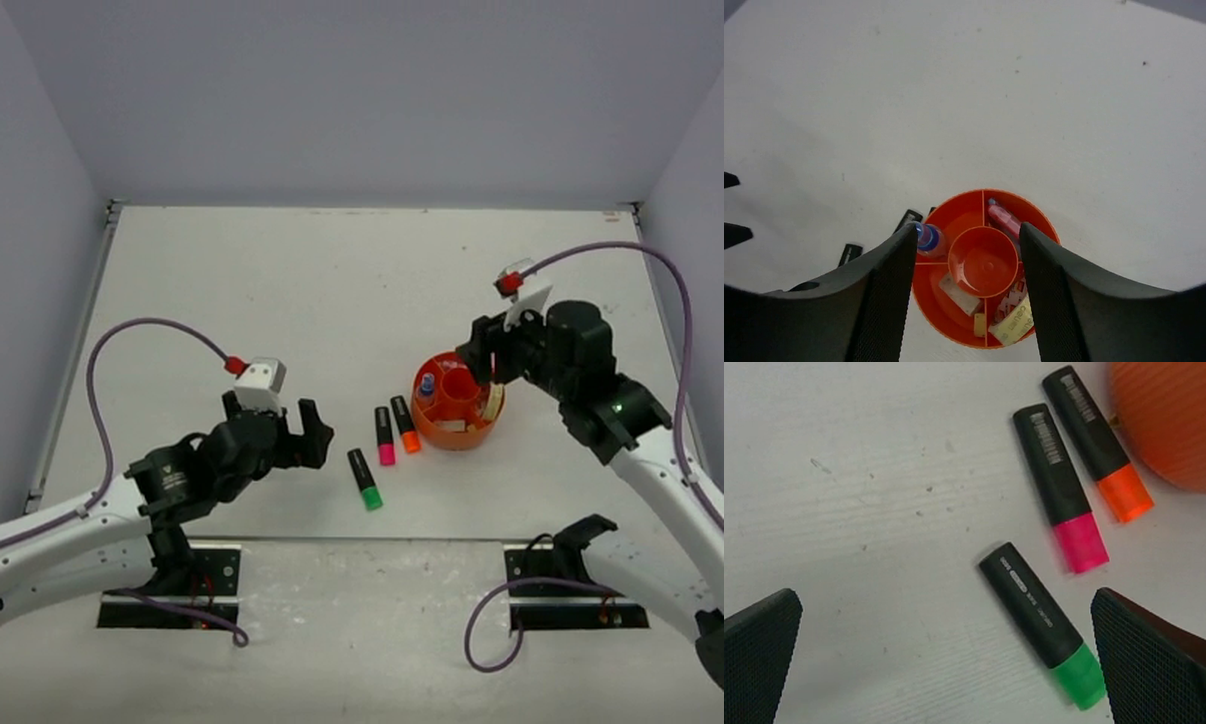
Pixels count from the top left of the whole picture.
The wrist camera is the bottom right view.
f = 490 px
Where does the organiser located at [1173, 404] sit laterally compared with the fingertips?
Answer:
right by 12.0 centimeters
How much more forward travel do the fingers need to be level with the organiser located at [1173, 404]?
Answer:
14.9 centimeters
